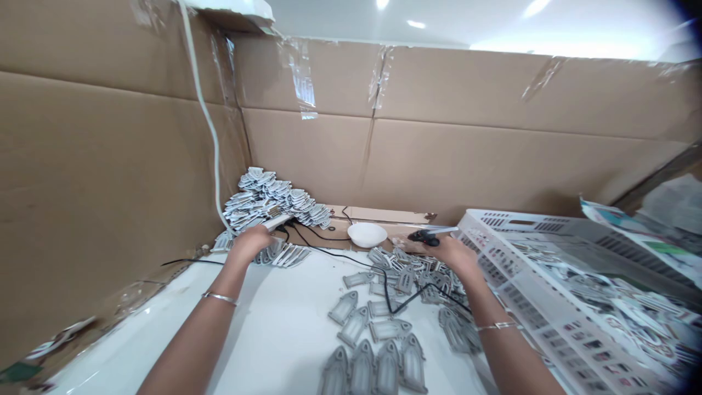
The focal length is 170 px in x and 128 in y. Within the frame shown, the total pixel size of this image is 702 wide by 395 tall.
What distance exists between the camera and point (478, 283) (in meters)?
0.285

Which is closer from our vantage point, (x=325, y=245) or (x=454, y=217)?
(x=325, y=245)

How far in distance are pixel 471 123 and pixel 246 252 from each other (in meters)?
0.641

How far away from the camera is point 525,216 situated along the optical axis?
55.8 centimetres

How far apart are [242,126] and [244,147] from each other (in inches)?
2.92

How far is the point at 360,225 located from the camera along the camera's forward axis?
0.548 meters

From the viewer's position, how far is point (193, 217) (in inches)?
16.05

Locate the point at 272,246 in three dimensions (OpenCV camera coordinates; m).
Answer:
(-0.183, 0.171, 0.440)

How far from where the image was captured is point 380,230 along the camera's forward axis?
531 millimetres

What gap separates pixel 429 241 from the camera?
407mm

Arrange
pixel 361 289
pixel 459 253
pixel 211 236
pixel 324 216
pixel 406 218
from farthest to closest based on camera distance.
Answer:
pixel 406 218 → pixel 324 216 → pixel 211 236 → pixel 361 289 → pixel 459 253

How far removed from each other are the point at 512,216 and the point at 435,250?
0.392m

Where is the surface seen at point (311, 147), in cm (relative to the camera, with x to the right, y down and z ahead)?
(-9.3, -19.0, 50.0)

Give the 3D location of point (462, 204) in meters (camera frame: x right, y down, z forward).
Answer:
(0.413, 0.035, 0.598)

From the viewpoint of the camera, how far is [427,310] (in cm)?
35.2

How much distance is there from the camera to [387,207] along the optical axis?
0.626 m

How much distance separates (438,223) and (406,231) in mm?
141

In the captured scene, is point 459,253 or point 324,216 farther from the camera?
point 324,216

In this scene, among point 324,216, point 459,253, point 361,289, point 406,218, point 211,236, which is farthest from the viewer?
point 406,218

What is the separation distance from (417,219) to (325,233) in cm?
39.2

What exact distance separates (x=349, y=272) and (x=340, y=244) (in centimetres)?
11.2

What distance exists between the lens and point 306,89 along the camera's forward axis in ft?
1.356
